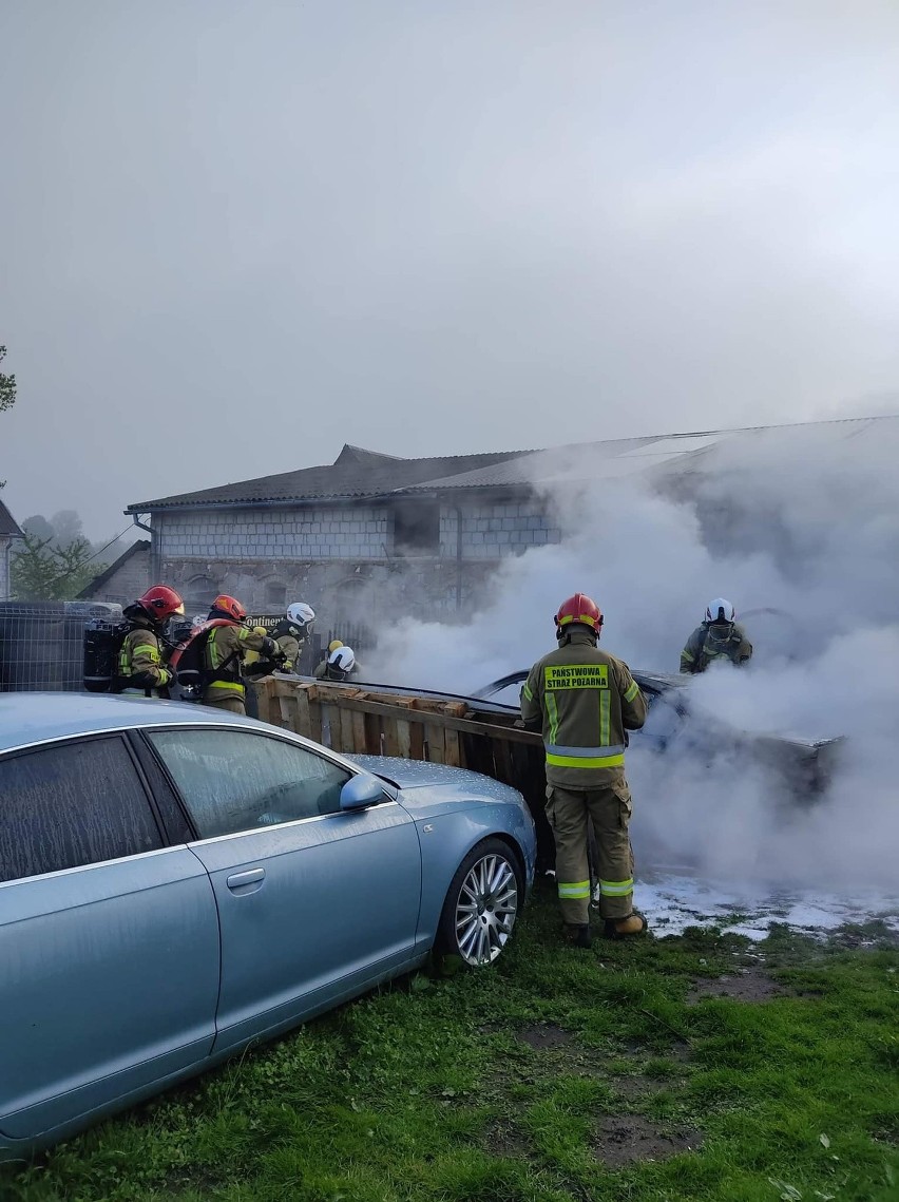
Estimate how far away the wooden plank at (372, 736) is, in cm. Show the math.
Endpoints: (375, 715), (373, 755)
True size ≈ 28.3 cm
Size in pixels = √((375 - 373)² + (755 - 715)²) = 40 px
Focal length ≈ 890 px
Distance = focal length · true size / size in pixels = 890 · 28.3 / 40 = 629.7 cm
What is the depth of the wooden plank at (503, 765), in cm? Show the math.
Endpoints: (502, 739), (505, 783)
True size ≈ 28.6 cm
Size in pixels = √((505 - 502)² + (783 - 739)²) = 44 px
Distance = focal length · true size / size in pixels = 890 · 28.6 / 44 = 578.5 cm
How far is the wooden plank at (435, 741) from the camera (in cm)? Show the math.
Endpoints: (433, 724), (434, 763)
True size ≈ 26.0 cm
Size in pixels = √((434 - 433)² + (763 - 724)²) = 39 px
Distance = focal length · true size / size in pixels = 890 · 26.0 / 39 = 593.3 cm
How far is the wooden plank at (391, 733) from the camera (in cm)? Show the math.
Endpoints: (391, 716), (390, 755)
True size ≈ 26.7 cm
Size in pixels = √((391 - 390)² + (755 - 716)²) = 39 px
Distance = focal length · true size / size in pixels = 890 · 26.7 / 39 = 609.3 cm
